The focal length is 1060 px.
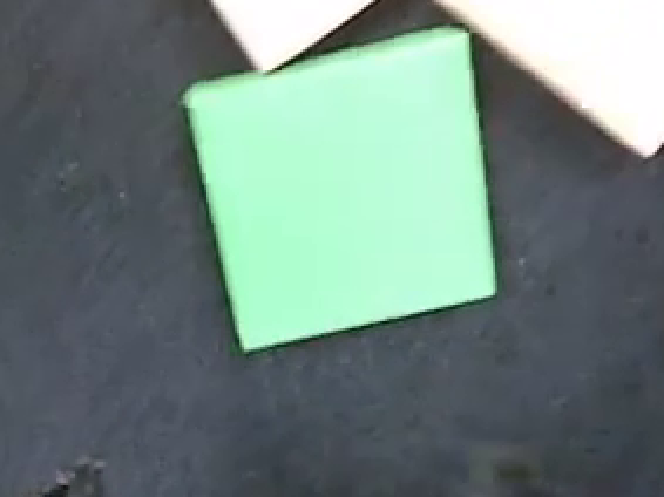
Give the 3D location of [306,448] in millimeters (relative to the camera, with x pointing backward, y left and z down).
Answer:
(-170, 4, 32)

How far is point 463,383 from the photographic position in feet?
0.56

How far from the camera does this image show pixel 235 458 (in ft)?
0.55

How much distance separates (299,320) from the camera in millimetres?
151

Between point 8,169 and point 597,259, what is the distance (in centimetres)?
8.9

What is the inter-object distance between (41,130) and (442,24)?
0.06 meters

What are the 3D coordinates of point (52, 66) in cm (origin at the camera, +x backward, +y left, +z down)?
(-14.6, 3.8, -2.5)

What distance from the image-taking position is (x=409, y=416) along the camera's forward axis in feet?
0.56

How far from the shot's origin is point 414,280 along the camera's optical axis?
15.3 centimetres

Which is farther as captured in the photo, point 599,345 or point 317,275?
point 599,345

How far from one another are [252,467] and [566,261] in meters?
0.06

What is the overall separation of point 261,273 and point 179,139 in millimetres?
23

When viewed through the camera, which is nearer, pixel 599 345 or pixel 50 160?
pixel 50 160

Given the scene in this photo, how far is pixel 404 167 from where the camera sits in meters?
0.15

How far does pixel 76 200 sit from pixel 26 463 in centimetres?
4.4

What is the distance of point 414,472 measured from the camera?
0.571ft

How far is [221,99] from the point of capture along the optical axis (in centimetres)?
14.2

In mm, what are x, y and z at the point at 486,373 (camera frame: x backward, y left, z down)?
(-171, -24, 20)

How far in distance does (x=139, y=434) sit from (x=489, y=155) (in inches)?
2.67

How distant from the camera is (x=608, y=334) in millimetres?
173
